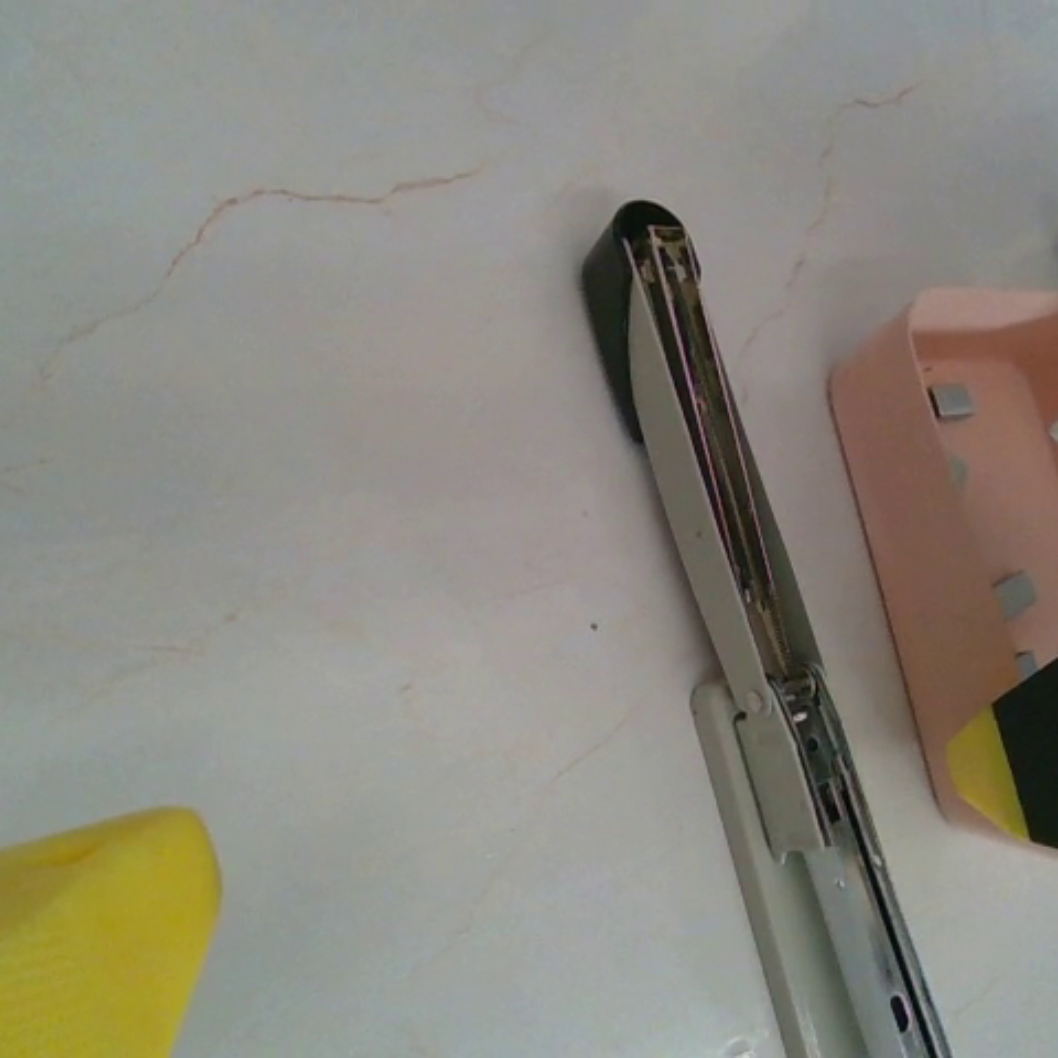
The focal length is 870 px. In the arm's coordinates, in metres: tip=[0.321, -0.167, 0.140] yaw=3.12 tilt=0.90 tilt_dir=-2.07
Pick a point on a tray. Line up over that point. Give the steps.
Tray: pixel (984, 497)
Where the gripper would land: (371, 833)
Gap right in the picture ≈ 0.218 m
Gap up in the picture ≈ 0.117 m
Picture right, in the arm's axes = (cos(yaw), sin(yaw)) = (cos(3.12), sin(3.12)) = (-1.000, 0.022)
Picture up, in the arm's axes = (-sin(yaw), cos(yaw)) = (-0.022, -1.000)
Move = gap right × picture right + gap up × picture up = 0.218 × (-1.000, 0.022) + 0.117 × (-0.022, -1.000) = (-0.221, -0.112) m
Target = tip + move = (0.321, -0.167) + (-0.221, -0.112) = (0.100, -0.279) m
Length of the move = √((-0.221)² + (-0.112)²) = 0.248 m
Lined up already (within 0.02 m)? 0.248 ≥ 0.02, so no
